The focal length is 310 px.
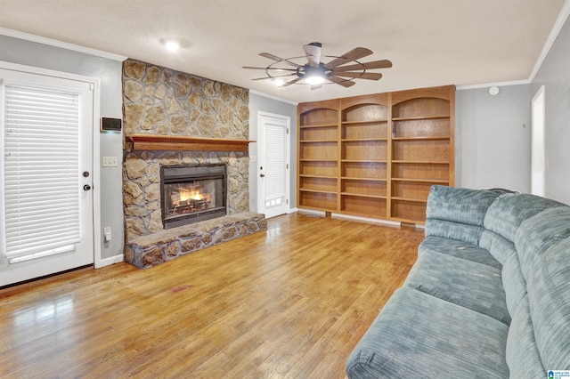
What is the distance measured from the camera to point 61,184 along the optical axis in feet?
10.5

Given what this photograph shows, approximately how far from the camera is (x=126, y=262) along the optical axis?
12.1ft

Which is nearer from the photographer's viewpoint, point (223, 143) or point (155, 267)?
point (155, 267)

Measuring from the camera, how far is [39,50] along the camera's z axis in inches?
119

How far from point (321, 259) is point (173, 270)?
1.72m

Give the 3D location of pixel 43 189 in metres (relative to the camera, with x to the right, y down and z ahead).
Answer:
(-2.42, 0.00, 3.07)

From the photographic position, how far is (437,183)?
5.27 meters

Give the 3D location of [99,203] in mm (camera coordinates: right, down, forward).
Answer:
(-2114, 157, 3498)

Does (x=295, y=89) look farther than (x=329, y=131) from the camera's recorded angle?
No

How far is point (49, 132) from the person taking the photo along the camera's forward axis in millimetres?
3078

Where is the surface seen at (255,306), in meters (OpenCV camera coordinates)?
(-0.25, 0.99, 2.59)

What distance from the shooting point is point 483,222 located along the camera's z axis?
2.67 meters

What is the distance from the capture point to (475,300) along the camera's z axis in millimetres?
1717

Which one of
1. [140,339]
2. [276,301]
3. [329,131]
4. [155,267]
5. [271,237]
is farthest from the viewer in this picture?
[329,131]

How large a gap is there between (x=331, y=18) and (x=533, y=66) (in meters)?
3.08

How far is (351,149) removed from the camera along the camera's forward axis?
6297 millimetres

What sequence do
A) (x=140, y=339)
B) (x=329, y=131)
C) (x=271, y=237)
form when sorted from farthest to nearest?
(x=329, y=131), (x=271, y=237), (x=140, y=339)

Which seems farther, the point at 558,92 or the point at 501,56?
the point at 501,56

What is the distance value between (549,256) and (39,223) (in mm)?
3970

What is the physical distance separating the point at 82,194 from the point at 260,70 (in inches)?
103

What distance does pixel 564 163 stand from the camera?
262 centimetres

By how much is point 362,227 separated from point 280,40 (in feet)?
11.9

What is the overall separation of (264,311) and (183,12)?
2.51 m
